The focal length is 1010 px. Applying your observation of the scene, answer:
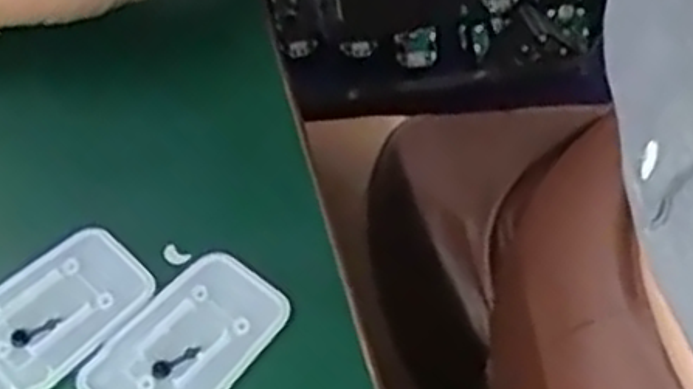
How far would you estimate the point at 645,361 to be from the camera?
35.0 cm

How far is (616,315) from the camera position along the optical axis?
1.180 feet

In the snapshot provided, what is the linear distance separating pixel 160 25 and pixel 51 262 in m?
0.114

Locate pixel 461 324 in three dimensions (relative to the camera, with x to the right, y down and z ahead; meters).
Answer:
(0.059, 0.067, 0.512)

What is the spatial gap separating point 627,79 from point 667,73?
0.024 meters

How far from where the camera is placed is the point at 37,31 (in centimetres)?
40.7

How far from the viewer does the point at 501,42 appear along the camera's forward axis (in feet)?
2.088

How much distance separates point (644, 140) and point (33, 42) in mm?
251

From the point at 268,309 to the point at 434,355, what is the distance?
0.561 feet

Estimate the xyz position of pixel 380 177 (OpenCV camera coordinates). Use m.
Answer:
(0.018, -0.009, 0.531)

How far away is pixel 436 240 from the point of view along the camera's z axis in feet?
1.662

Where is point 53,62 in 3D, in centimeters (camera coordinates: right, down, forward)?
(-11.9, -5.4, 41.8)

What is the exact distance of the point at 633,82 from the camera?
0.293m

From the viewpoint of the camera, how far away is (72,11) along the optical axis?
1.319ft

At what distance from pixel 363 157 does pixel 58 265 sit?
21.1 cm

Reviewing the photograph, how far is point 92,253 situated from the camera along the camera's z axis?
1.228 feet

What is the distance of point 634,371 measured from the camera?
352 millimetres
